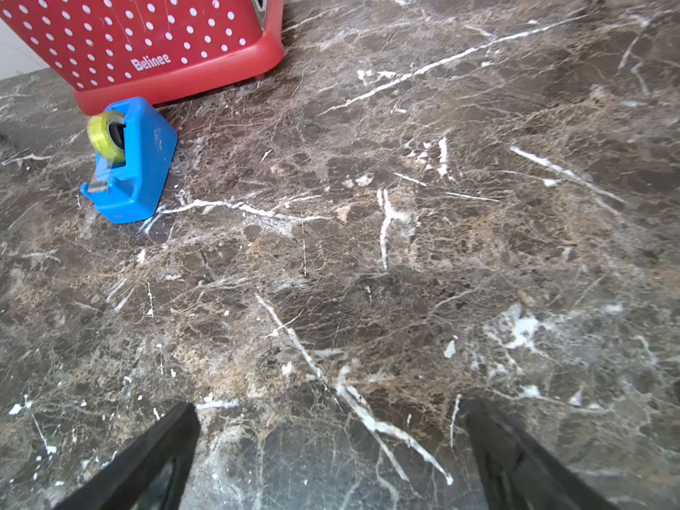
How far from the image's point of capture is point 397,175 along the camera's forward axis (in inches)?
9.96

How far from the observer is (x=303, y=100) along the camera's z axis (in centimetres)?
31.6

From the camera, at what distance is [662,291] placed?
182mm

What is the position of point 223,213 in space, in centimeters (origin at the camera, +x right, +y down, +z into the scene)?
(-11.3, -3.7, 27.3)

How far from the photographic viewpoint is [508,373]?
180 millimetres

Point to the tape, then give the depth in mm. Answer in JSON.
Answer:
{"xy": [99, 136], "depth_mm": 265}

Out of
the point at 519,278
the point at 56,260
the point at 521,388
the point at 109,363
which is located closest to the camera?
the point at 521,388

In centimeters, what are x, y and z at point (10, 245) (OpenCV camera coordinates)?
(-37.3, -1.0, 31.2)

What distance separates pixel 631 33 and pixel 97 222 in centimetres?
55.5

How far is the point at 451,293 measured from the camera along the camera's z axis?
205 millimetres

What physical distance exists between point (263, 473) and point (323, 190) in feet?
0.675

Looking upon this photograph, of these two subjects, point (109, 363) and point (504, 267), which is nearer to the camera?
point (504, 267)

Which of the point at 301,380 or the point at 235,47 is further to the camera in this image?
the point at 235,47

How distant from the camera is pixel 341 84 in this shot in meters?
0.314

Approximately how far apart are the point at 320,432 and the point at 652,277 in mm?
232

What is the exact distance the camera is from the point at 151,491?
76mm

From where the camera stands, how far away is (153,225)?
284mm

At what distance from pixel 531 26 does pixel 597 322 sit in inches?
11.21
